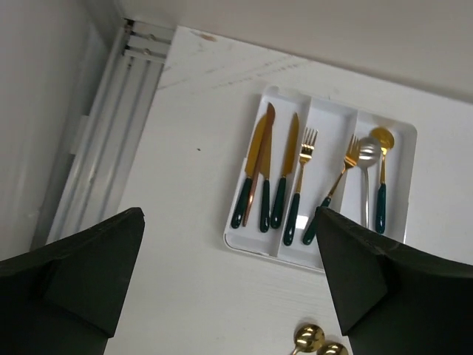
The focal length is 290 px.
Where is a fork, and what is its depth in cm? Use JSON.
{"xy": [309, 136], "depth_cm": 48.6}
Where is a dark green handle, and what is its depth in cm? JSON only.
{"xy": [290, 229], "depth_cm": 45.0}
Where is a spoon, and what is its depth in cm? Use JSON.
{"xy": [370, 147], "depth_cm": 46.9}
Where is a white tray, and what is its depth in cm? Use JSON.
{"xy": [335, 120], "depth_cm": 49.9}
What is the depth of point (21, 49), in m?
0.373
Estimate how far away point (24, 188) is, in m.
0.434
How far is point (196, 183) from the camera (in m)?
0.465
